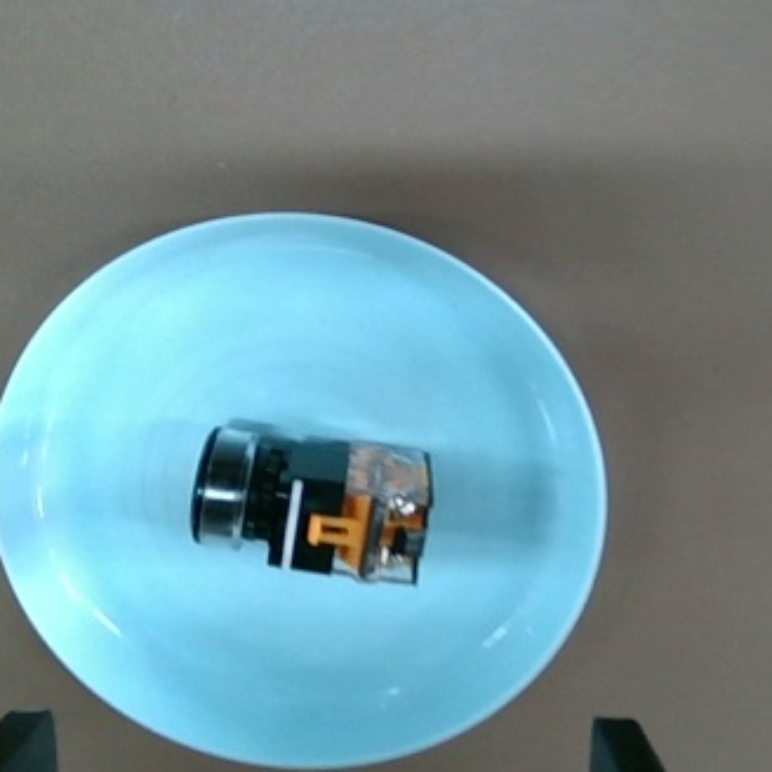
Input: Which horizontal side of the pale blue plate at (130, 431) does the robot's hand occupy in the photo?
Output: Right
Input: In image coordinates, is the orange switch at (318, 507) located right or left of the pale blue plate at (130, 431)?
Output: Right
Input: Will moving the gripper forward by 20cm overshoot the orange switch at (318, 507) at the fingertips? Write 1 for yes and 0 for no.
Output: 1
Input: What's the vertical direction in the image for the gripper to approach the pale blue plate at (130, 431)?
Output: Up
